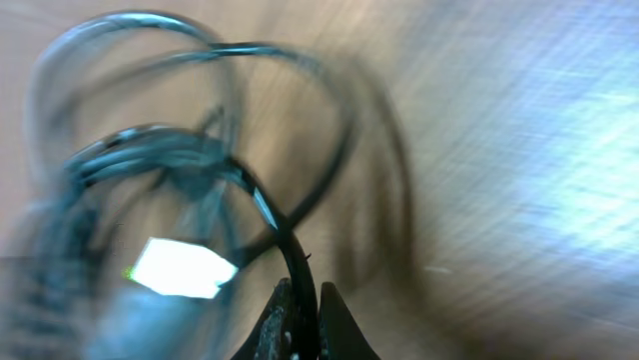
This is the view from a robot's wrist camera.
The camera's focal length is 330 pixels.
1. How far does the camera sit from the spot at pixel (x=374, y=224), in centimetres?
Around 12.4 centimetres
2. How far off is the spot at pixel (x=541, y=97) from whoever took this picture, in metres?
Around 0.082 metres
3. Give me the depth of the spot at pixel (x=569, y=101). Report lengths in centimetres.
Around 7.8 centimetres
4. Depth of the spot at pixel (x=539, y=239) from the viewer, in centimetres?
Around 8.2 centimetres
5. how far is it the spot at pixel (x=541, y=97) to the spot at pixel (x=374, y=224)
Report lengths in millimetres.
Around 67 millimetres
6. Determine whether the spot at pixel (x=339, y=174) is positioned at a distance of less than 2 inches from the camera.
No
